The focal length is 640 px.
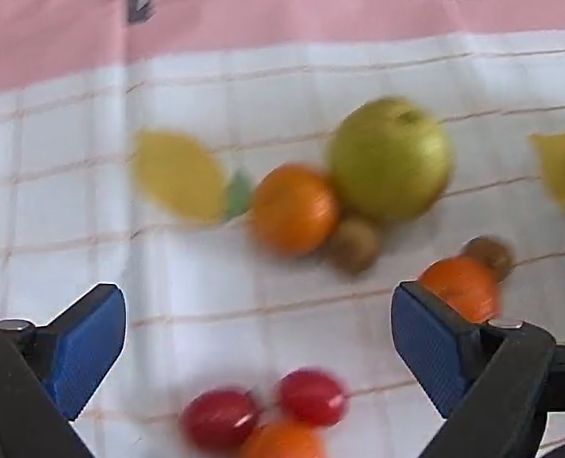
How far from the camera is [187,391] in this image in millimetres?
298

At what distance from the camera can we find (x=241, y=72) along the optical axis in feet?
1.25

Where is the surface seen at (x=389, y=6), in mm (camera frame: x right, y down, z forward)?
(75, -152, 419)

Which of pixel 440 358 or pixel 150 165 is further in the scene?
pixel 150 165

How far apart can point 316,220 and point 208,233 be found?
2.39 inches

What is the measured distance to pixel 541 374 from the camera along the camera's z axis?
0.286ft

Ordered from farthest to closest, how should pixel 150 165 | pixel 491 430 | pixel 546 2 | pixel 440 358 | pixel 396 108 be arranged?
pixel 546 2 > pixel 150 165 > pixel 396 108 > pixel 440 358 > pixel 491 430

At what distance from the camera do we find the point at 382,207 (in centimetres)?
30.8

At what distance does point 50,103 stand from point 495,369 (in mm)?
347

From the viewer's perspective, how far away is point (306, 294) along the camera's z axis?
0.33 m

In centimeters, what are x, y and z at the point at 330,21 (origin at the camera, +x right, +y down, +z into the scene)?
(3.2, -13.5, 40.5)

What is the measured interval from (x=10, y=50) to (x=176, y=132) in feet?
0.48

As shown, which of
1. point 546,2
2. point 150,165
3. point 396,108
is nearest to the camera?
point 396,108

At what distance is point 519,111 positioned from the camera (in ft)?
1.24

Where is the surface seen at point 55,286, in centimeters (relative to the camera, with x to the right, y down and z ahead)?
(-11.7, 3.2, 31.8)

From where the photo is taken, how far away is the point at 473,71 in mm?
391

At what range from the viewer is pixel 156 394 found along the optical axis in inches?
11.64

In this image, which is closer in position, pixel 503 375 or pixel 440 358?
pixel 503 375

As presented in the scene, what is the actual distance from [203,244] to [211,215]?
1.7 cm

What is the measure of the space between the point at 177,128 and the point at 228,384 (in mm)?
150

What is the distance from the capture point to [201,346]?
310 mm

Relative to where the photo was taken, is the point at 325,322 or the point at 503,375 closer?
the point at 503,375

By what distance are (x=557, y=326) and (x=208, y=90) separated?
0.792ft
